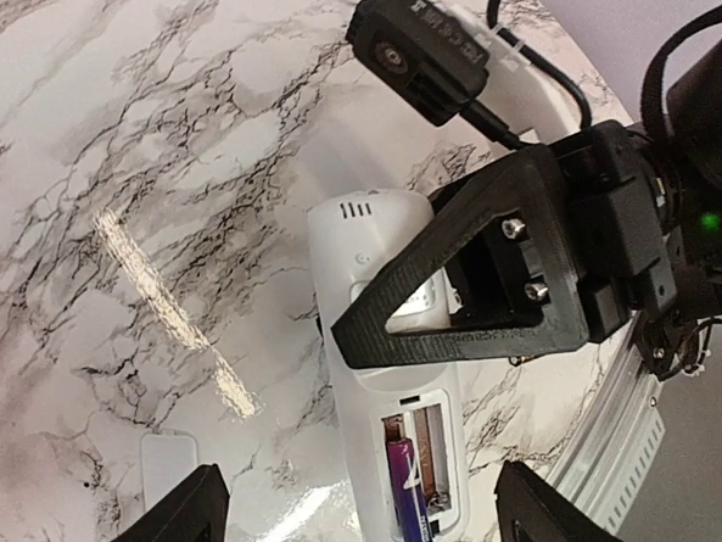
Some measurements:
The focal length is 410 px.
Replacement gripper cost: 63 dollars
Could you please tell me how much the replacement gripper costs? The replacement gripper costs 63 dollars.
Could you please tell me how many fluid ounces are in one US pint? There are 16 US fluid ounces in one US pint.
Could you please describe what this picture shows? A black robot arm with a triangular gripper reaches over a white handheld device whose battery compartment is open, with a purple battery visible inside.
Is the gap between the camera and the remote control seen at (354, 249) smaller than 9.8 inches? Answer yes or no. Yes.
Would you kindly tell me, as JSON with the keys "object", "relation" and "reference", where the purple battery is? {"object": "purple battery", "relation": "in", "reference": "open compartment of the white handheld device"}
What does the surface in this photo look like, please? It is a white, marble-patterned surface with dark veins.
